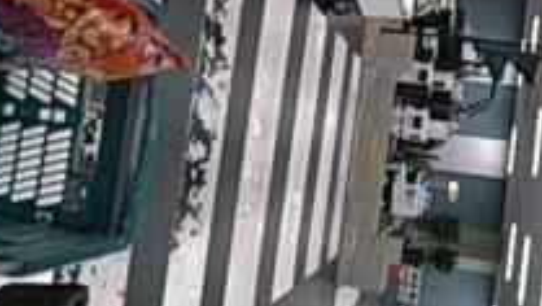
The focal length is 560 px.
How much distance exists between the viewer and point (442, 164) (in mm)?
14340

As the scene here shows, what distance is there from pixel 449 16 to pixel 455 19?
52.3 cm

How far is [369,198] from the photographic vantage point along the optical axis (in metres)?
7.120

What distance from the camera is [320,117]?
15.922 ft

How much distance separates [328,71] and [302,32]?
95.1 centimetres

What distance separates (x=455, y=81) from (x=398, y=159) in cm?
182.1

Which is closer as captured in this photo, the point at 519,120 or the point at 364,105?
the point at 364,105

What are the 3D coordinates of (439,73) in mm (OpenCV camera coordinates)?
(2931, -1378, 9561)

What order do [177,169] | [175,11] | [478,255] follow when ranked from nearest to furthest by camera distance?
1. [175,11]
2. [177,169]
3. [478,255]

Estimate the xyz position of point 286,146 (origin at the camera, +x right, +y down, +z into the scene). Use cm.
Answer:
(11.5, -5.0, 401.8)

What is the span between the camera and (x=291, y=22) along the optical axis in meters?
3.725

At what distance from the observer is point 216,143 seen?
2845mm

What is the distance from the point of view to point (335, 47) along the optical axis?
16.669ft

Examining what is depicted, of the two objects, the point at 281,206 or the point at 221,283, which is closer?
the point at 221,283

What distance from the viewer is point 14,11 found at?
290 mm

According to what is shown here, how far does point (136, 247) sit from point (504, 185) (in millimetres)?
13192

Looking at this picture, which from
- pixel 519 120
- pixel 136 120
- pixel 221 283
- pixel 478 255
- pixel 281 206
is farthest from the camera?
pixel 478 255

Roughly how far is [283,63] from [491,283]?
1191.1cm

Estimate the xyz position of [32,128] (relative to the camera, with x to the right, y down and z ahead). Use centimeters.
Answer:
(-20.5, -2.2, 49.5)

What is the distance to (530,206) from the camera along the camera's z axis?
392.48 inches

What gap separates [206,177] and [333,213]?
328.6 cm

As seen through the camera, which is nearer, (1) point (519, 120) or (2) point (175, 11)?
(2) point (175, 11)

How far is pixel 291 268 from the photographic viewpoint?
179.05 inches
